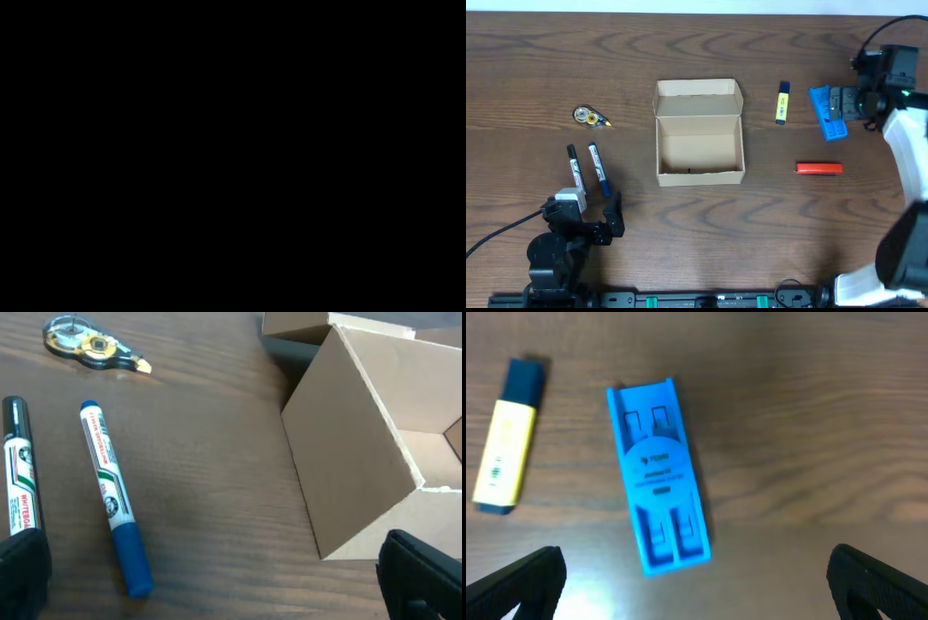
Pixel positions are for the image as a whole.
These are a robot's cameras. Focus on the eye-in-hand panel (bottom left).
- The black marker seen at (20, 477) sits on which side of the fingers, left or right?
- Left.
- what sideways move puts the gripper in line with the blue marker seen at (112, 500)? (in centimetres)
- Left by 5.9 centimetres.
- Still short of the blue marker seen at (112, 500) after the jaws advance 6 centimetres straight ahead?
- Yes.
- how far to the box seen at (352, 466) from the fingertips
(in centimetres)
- About 15.0 centimetres.
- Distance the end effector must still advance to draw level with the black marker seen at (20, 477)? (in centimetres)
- About 10.2 centimetres.
